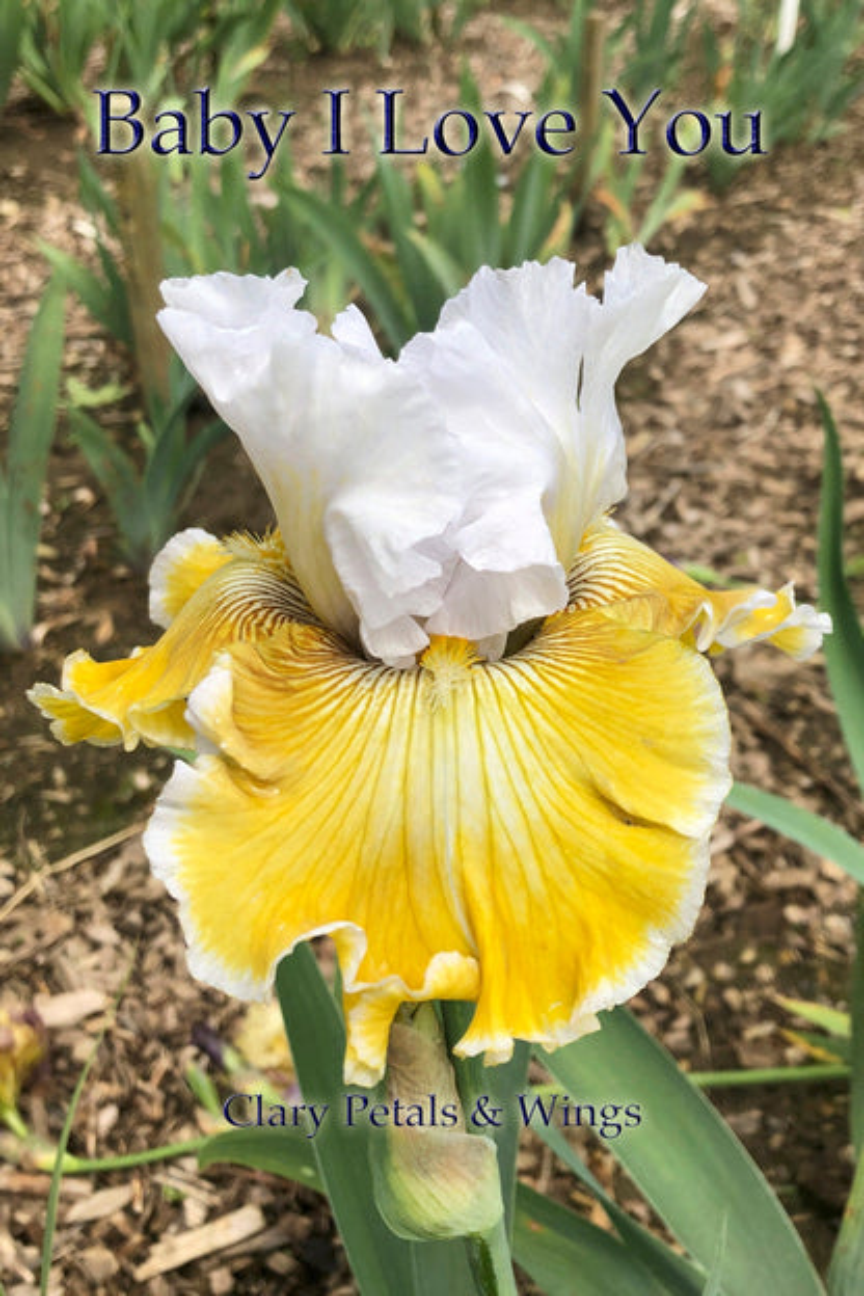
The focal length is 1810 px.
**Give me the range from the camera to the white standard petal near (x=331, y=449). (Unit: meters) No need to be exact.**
0.32 meters

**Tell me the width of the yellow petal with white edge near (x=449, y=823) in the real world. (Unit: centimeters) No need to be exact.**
10 centimeters

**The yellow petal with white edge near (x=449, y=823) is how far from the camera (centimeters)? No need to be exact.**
31 centimeters

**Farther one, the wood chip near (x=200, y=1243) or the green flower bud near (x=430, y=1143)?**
the wood chip

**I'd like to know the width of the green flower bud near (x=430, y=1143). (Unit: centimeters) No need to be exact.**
2 centimeters

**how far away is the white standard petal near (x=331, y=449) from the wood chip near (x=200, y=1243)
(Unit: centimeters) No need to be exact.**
27 centimeters

